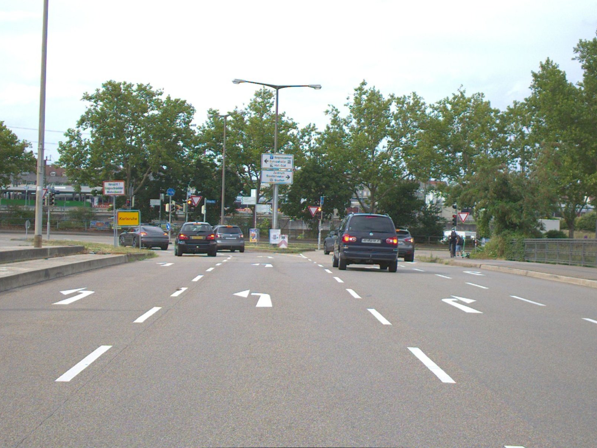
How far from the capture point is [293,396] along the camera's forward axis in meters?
10.2

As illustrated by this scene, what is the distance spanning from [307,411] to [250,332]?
6.05 m

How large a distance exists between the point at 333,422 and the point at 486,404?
5.51 feet

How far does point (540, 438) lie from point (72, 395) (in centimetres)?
373

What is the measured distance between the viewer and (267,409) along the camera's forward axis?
959 centimetres

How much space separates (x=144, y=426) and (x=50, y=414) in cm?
90

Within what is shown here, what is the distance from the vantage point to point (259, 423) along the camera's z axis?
8.98m

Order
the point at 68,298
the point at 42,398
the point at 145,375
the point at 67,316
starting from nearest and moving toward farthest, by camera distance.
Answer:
the point at 42,398 < the point at 145,375 < the point at 67,316 < the point at 68,298

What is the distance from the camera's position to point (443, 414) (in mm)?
9580

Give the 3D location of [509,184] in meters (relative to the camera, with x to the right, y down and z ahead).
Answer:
(11.06, -2.03, 67.04)

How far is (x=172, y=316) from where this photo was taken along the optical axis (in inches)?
699

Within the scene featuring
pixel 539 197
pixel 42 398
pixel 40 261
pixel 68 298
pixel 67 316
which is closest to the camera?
pixel 42 398

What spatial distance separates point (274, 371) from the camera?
11.8 metres

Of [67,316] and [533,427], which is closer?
[533,427]

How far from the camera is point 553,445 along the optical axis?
8577mm

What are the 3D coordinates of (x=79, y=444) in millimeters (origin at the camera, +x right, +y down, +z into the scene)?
(-1397, 1396, 8158)

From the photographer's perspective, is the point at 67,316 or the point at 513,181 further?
the point at 513,181

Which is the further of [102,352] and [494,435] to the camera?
[102,352]

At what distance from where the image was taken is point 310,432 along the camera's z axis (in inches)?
342

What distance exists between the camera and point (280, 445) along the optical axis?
821cm

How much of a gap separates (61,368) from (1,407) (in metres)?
2.30

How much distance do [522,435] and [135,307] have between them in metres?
11.2

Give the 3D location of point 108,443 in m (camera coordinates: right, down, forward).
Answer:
(-1.22, 1.40, 8.21)
